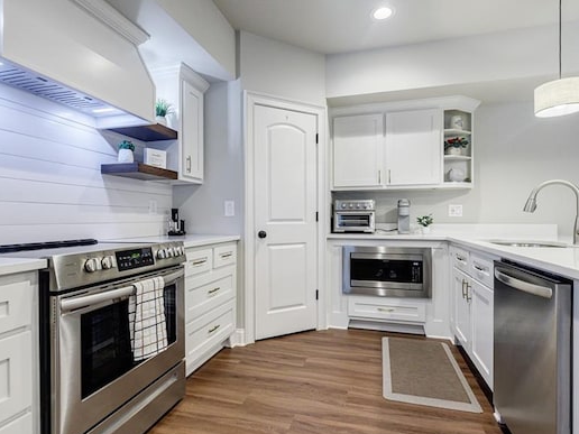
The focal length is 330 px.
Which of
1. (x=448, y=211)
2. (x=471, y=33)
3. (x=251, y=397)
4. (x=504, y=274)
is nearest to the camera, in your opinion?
(x=504, y=274)

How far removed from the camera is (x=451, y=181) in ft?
11.0

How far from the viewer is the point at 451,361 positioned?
7.95ft

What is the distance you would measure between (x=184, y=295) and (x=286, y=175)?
1.46 metres

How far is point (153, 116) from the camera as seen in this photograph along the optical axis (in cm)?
207

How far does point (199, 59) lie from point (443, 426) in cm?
276

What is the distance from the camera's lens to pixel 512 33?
2.79 m

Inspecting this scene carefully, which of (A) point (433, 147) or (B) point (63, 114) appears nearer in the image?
(B) point (63, 114)

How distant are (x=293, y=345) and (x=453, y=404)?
1.25 m

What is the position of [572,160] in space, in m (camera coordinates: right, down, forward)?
(2.77, -0.55, 3.28)

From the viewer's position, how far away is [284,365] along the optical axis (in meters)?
2.38

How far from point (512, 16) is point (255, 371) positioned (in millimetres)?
3307

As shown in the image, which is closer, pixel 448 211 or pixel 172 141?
pixel 172 141

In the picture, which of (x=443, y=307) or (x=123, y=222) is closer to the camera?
(x=123, y=222)

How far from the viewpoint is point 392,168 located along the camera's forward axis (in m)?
3.35

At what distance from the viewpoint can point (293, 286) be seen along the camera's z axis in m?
3.01

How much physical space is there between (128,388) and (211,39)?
225 centimetres

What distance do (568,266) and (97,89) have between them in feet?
7.09

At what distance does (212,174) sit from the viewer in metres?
2.85

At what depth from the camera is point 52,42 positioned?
1.44 metres

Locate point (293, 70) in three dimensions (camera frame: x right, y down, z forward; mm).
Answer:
(32, -1352, 3040)

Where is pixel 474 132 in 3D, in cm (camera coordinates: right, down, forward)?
(190, -87, 344)

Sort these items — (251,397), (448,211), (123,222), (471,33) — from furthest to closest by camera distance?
(448,211), (471,33), (123,222), (251,397)
